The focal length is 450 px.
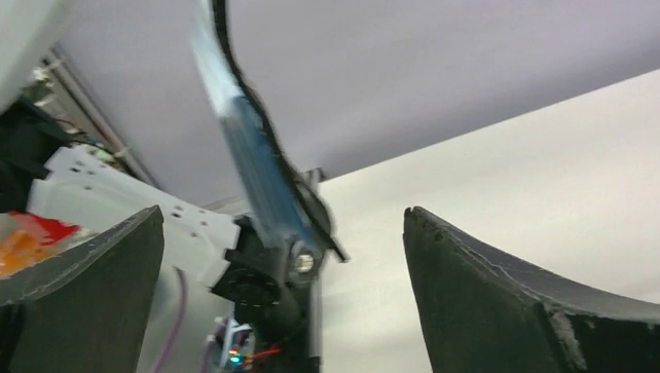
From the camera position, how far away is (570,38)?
2.142 ft

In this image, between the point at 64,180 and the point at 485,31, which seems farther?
the point at 485,31

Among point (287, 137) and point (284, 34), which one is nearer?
point (284, 34)

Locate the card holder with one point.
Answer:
[256, 169]

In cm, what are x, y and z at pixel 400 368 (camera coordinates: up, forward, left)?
(-18.1, 45.9, -6.8)

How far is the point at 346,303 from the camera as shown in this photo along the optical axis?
1.781ft

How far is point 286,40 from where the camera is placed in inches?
25.45

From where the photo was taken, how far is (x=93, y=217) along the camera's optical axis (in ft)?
1.317

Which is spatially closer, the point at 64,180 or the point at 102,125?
the point at 64,180

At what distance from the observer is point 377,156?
775 mm

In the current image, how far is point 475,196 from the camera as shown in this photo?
0.594 m

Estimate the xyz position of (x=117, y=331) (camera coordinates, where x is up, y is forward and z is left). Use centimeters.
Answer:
(-3.6, 10.5, 5.2)

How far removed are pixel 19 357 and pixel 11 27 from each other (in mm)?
322

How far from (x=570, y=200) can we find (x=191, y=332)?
50.1 centimetres

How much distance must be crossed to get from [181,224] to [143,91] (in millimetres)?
364

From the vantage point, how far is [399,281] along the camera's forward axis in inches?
21.29

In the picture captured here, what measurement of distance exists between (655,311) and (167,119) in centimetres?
74.4

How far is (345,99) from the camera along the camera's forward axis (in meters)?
0.709
